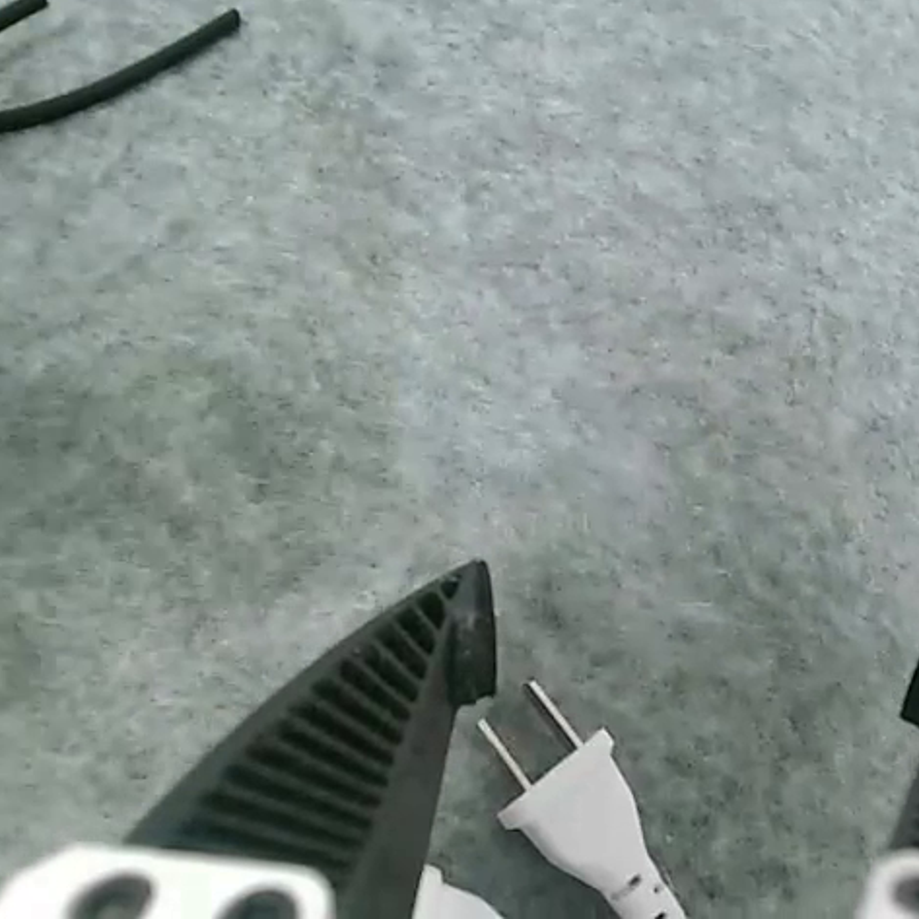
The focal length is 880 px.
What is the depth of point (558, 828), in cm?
15.6
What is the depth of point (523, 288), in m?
0.209
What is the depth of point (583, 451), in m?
0.196
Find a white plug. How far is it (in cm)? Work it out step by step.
Pixel: (578, 813)
Endpoints: (525, 834), (630, 790)
Size in the image = sqrt((630 - 525)^2 + (834 - 790)^2) = 114 px
Real size ≈ 2.1 cm
Depth = focal length * real size / size in the image = 880 * 2.1 / 114 = 16.2 cm
